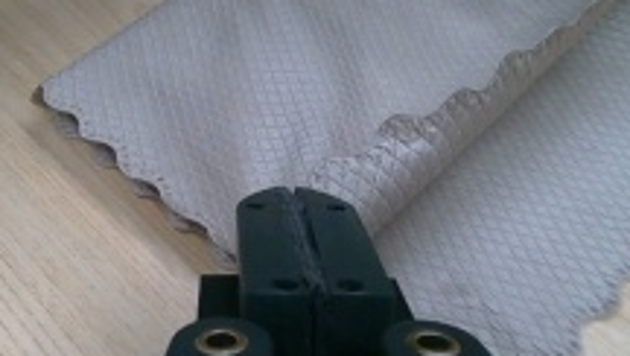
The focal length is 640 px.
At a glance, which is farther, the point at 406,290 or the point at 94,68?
the point at 94,68

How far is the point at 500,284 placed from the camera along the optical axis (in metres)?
0.126

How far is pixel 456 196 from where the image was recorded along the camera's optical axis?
0.471 feet

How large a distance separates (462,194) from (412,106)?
0.94 inches

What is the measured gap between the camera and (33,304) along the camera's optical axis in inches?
4.98

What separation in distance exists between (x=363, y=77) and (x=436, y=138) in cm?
2.9

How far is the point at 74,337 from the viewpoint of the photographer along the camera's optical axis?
0.123 meters

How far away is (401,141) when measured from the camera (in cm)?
13.9

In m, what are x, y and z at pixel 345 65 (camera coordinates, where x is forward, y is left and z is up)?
(0.165, -0.007, 0.028)

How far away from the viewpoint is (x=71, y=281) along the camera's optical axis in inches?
5.14

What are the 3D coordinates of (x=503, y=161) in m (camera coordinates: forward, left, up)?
(0.153, -0.043, 0.003)

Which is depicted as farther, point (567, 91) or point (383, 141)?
point (567, 91)

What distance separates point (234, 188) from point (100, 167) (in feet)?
0.134

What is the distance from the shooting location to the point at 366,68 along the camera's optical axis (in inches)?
6.46

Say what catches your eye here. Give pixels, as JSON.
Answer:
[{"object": "layers", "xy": [436, 33]}]

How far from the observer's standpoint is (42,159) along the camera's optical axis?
150mm

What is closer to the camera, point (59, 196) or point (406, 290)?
point (406, 290)

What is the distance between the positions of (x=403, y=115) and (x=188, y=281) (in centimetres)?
6.1
